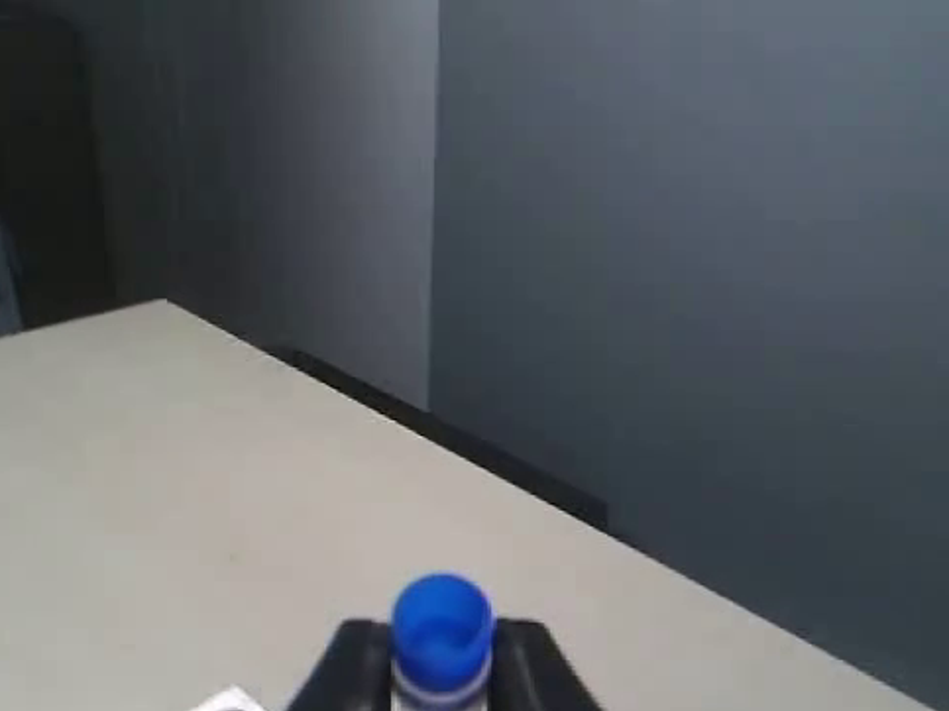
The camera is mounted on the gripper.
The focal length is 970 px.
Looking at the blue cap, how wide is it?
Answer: I'd estimate 1.1cm.
